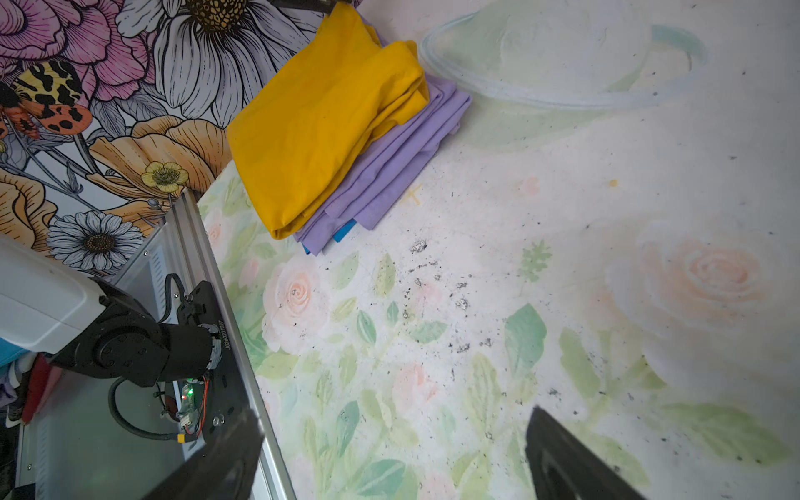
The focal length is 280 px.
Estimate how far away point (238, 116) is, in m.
0.366
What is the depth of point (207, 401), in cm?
34.6
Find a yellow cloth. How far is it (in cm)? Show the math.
Pixel: (348, 89)
Opposite edges: (246, 187), (393, 43)
Size in pixels = √((393 - 246)² + (187 - 43)²) = 206 px
Actual size ≈ 20.1 cm
Distance = focal length × actual size / size in pixels = 280 × 20.1 / 206 = 27.3 cm
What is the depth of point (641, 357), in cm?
19.2
